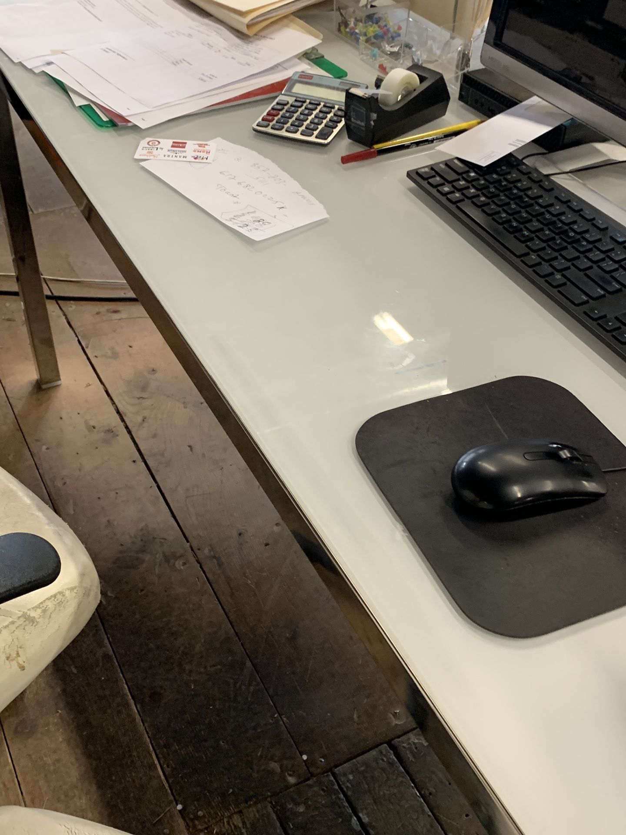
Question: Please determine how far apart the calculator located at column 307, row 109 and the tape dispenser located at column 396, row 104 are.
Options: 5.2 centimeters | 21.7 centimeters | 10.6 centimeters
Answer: 10.6 centimeters

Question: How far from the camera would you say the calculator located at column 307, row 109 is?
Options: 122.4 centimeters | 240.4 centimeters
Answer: 122.4 centimeters

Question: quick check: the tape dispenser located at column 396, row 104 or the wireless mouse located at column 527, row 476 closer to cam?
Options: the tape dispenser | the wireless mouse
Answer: the wireless mouse

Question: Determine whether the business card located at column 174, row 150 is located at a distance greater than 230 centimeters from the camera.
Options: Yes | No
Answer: No

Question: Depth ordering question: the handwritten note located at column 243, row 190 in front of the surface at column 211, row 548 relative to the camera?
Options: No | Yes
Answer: Yes

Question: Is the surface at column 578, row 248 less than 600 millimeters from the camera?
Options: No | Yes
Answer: No

